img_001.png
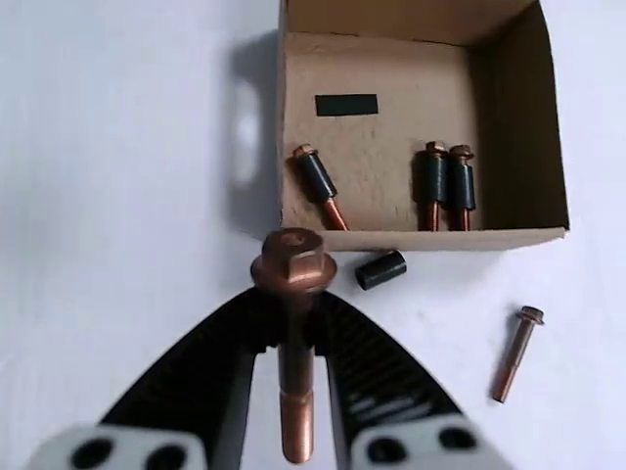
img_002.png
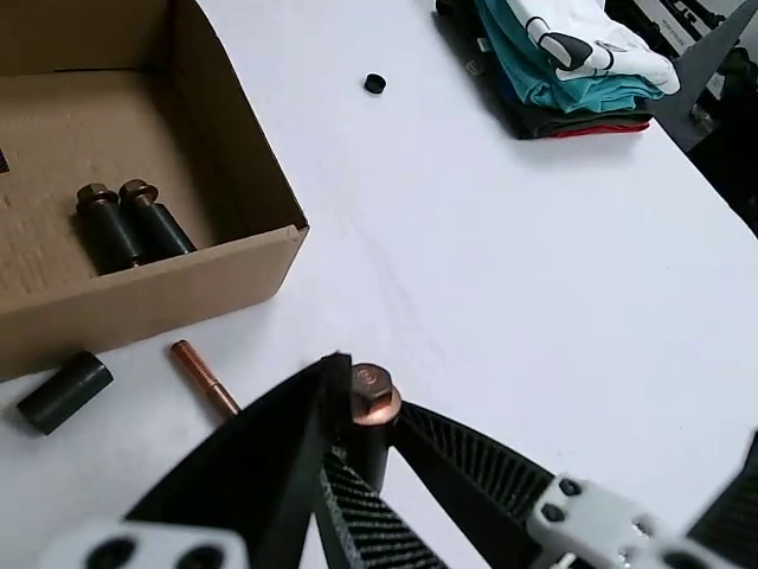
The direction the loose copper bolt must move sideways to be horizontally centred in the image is right.
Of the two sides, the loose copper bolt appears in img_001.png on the right.
